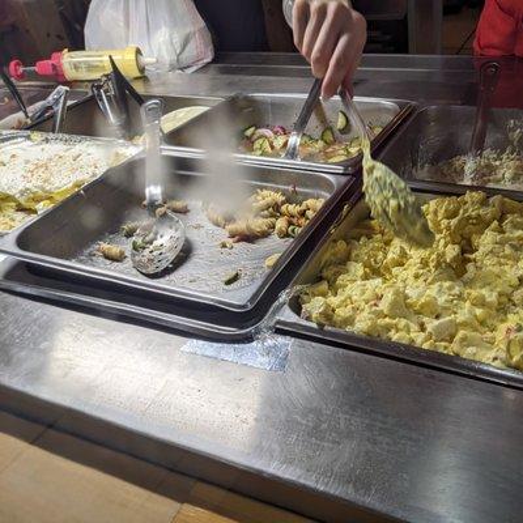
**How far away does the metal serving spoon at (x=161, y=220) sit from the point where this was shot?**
about 974 mm

